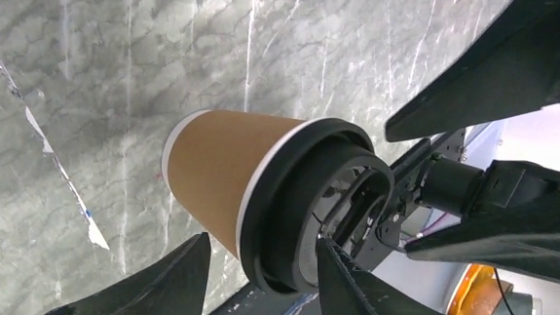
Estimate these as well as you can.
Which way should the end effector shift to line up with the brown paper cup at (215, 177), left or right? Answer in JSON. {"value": "left"}
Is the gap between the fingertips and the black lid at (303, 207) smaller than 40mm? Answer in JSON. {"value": true}
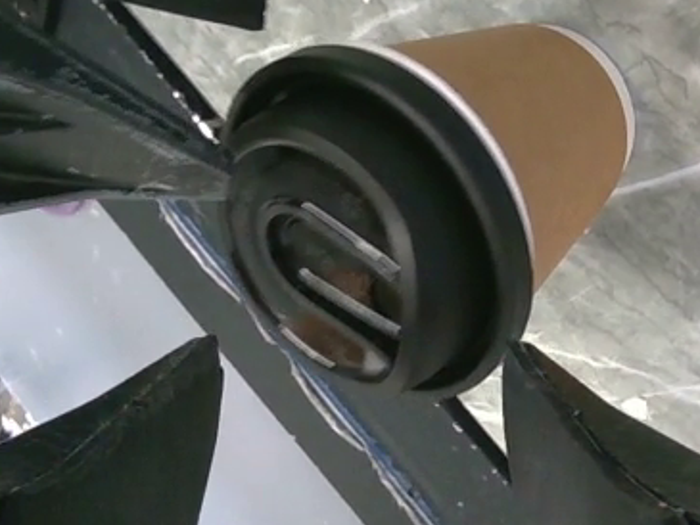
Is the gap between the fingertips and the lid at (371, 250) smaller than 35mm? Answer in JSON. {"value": true}
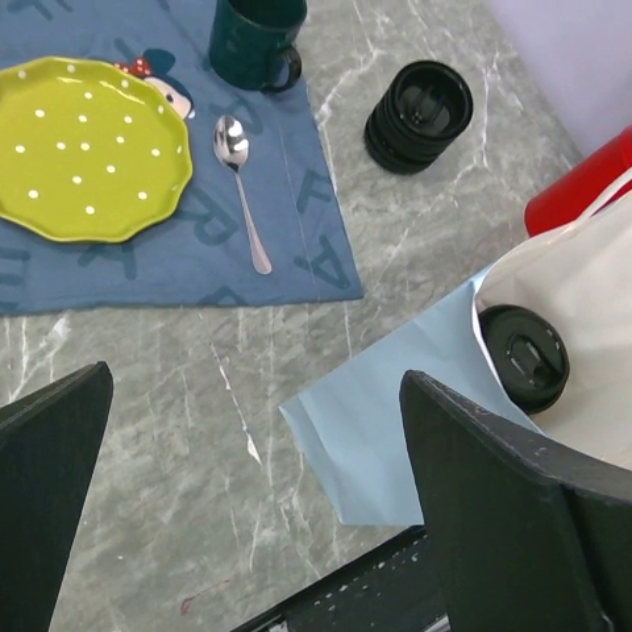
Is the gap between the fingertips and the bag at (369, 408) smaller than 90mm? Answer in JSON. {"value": false}
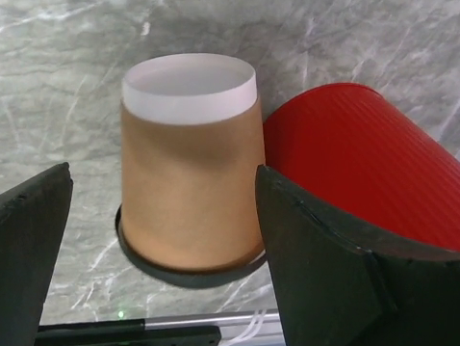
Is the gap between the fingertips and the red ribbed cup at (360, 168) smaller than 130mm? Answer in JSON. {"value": true}
